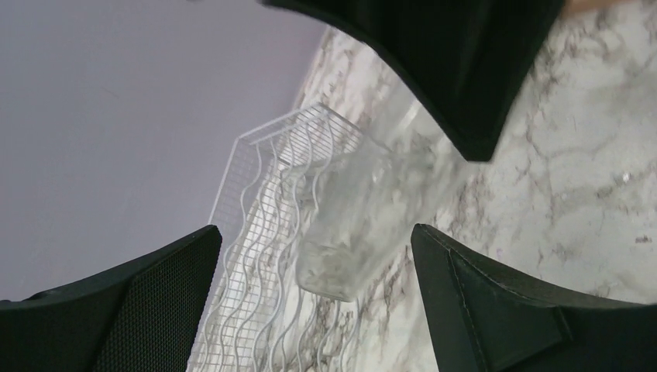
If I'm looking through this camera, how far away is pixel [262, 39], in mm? It's roughly 734 mm from the lens.
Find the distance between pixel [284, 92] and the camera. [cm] Roughly 77.9 cm from the viewpoint.
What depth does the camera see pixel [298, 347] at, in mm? Around 475 mm.
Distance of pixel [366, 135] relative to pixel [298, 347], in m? Somewhere around 0.337 m.
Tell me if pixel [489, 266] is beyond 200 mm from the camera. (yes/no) no
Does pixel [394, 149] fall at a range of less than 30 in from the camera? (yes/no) yes
